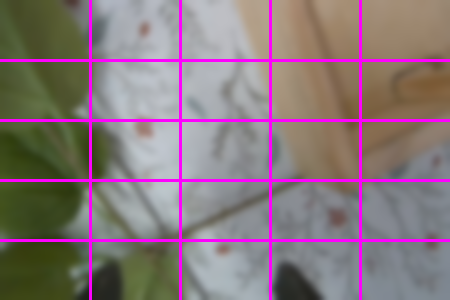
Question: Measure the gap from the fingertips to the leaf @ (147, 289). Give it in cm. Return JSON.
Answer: {"value_cm": 10.6}

